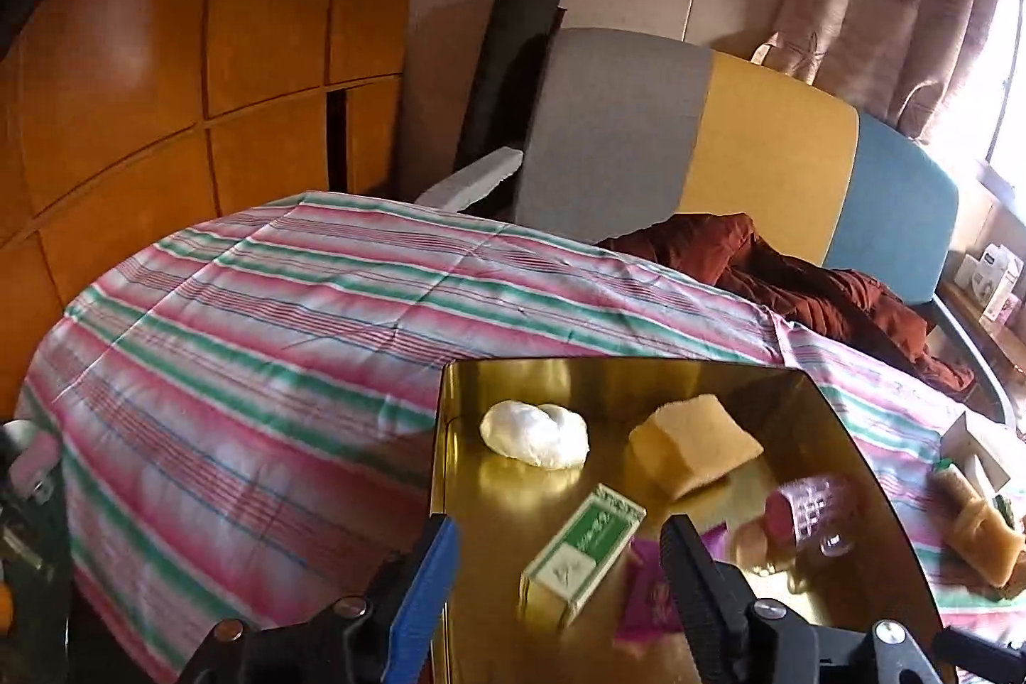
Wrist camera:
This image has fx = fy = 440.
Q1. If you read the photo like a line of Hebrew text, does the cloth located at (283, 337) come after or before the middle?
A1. after

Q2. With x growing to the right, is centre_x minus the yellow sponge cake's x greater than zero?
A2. no

